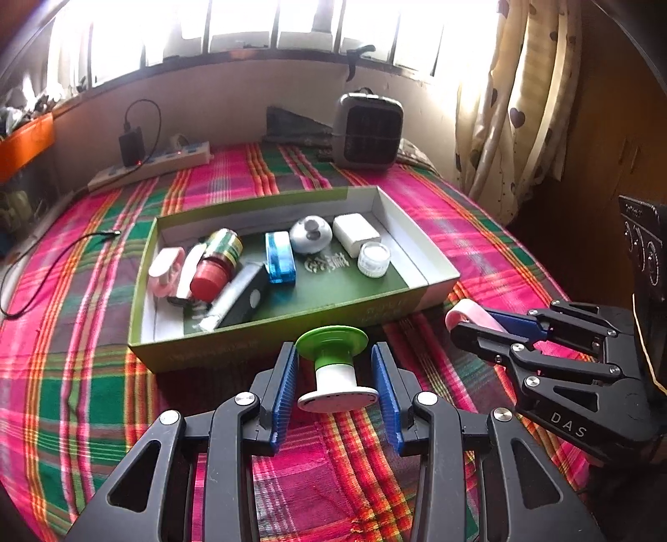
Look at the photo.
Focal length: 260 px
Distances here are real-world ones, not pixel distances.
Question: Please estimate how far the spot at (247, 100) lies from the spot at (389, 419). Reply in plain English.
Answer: The straight-line distance between the spot at (247, 100) and the spot at (389, 419) is 56.9cm.

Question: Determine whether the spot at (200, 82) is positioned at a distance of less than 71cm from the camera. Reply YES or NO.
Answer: YES

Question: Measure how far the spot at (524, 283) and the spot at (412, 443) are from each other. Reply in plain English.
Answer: distance from the spot at (524, 283) to the spot at (412, 443) is roughly 28.9cm

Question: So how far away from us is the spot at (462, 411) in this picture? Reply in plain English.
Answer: The estimated depth of the spot at (462, 411) from the camera is 7.3cm.

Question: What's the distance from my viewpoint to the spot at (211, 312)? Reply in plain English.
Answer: The spot at (211, 312) is at a depth of 14.7cm.

